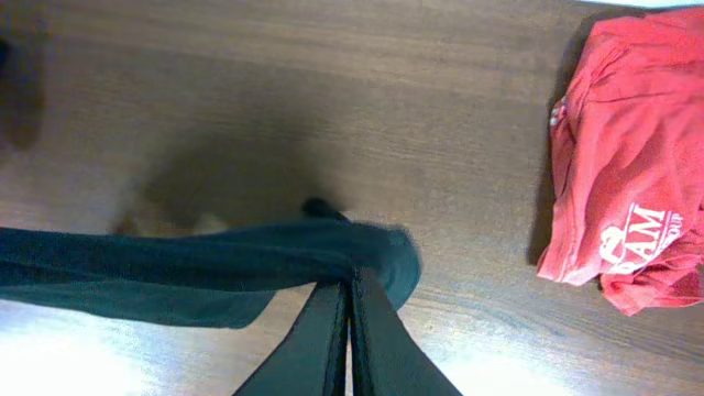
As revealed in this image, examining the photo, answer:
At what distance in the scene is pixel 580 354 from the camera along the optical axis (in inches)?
15.99

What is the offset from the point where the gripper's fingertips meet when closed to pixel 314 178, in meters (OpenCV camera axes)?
(-0.044, -0.058, 0.363)

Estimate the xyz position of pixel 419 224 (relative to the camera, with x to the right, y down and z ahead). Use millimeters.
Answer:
(87, 35, 440)

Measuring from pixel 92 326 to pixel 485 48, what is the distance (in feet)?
2.038

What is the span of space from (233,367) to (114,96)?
0.402m

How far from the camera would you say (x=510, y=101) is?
1.482ft

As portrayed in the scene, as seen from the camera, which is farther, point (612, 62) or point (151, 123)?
point (151, 123)

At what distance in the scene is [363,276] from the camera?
88 millimetres

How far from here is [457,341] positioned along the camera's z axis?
16.48 inches

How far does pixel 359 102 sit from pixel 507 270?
0.278 m

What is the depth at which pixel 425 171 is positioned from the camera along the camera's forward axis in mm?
448

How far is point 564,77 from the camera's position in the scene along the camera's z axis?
0.450m

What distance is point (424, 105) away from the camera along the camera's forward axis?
18.10 inches

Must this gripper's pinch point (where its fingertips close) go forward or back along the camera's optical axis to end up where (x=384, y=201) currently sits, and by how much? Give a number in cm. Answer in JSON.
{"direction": "forward", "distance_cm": 35.2}

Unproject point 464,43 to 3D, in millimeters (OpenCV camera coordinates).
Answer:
(152, -201, 466)

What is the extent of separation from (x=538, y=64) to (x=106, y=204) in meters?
0.597

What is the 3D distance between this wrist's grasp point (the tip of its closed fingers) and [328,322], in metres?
0.029

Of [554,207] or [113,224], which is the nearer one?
[554,207]

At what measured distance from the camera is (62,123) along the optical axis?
496mm

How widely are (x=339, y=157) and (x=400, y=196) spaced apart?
92mm

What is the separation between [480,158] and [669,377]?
12.59 inches

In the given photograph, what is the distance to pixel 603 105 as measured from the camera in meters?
0.403

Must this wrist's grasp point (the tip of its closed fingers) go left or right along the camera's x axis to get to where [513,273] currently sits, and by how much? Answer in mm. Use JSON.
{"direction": "right", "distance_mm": 196}

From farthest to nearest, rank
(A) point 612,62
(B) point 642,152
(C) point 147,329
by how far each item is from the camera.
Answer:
(C) point 147,329 → (A) point 612,62 → (B) point 642,152

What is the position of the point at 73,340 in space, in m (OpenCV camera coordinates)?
(-0.354, 0.185, 0.454)

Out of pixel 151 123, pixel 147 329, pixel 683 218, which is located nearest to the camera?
pixel 683 218
